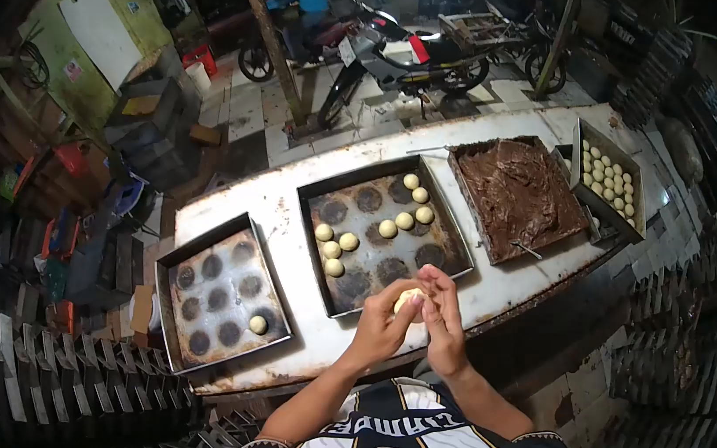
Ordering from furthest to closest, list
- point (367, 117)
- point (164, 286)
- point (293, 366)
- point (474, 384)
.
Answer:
point (367, 117) > point (164, 286) > point (293, 366) > point (474, 384)

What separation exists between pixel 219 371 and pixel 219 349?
0.074 m

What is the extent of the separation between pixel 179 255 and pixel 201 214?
7.51 inches

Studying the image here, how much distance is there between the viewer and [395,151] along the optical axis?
945mm

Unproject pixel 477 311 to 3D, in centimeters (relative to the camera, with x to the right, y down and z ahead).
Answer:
(34.3, 24.7, 69.3)

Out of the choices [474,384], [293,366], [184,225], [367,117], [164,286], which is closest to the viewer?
[474,384]

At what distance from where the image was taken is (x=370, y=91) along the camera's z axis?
7.724 ft

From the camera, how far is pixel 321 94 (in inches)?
104.16

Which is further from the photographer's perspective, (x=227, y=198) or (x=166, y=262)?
(x=227, y=198)

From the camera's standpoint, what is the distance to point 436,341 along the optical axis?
319 millimetres

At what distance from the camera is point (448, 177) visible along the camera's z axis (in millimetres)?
893

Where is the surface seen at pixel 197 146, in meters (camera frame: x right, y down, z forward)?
(-1.683, -0.840, 2.402)

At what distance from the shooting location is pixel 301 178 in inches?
36.49

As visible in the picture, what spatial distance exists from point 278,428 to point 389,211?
670 mm

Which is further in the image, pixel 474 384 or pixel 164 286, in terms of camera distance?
pixel 164 286

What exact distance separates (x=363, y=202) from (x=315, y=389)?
0.616 meters

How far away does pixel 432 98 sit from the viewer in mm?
2512

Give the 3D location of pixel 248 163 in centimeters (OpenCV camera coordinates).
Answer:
(-101.4, -57.6, 232.4)

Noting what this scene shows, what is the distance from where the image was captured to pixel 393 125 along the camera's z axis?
2.461 metres

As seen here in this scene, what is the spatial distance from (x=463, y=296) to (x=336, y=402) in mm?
515

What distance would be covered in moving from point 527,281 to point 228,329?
0.938 meters

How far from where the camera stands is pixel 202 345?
66.9cm

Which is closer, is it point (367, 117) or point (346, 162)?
point (346, 162)
